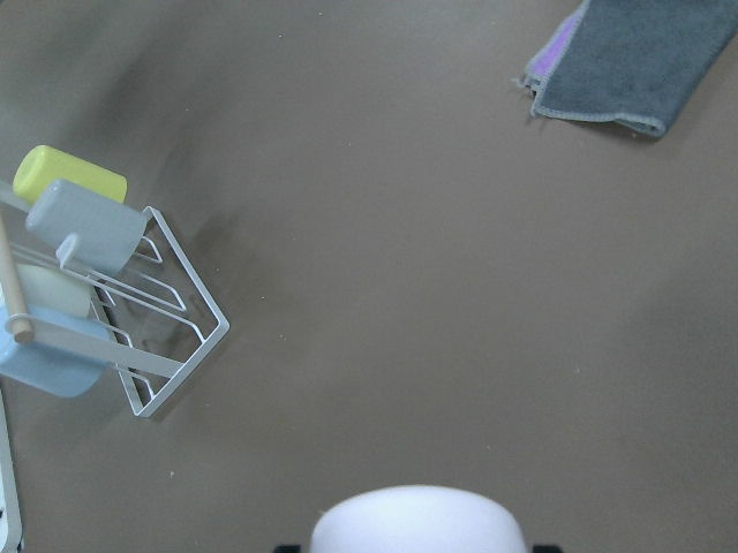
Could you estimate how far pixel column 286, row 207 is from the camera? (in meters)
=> 0.552 m
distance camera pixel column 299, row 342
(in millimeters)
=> 481 mm
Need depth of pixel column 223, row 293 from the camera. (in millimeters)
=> 553 mm
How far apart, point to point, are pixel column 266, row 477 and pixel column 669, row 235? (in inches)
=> 14.2 in
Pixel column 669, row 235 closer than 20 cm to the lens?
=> Nope
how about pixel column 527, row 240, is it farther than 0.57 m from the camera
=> Nope
